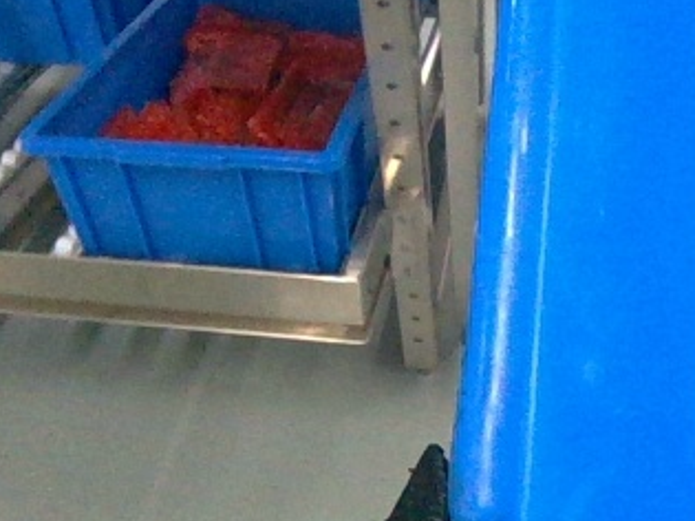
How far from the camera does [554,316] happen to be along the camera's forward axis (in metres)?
0.068

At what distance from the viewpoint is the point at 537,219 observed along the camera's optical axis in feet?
0.229

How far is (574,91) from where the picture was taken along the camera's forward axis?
72 millimetres

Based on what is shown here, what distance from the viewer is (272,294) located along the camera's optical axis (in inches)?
41.16

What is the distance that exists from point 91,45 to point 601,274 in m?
1.482

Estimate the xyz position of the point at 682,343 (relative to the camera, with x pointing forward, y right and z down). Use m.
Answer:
(0.064, 0.025, 0.006)

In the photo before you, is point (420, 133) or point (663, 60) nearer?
point (663, 60)

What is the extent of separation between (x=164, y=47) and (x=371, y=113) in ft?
1.123

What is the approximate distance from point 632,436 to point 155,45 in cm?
126.2

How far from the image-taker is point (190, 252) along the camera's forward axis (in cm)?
106.9

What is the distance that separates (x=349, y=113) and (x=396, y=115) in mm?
60

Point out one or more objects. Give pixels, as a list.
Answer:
- blue box [219,157]

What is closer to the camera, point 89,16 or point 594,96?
point 594,96

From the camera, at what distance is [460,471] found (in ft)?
0.236

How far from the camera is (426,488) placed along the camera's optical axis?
8.7 centimetres

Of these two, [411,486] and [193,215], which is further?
[193,215]

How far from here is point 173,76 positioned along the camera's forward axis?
1279mm

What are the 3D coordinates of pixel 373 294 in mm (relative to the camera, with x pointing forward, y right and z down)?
(1081, 33, 42)
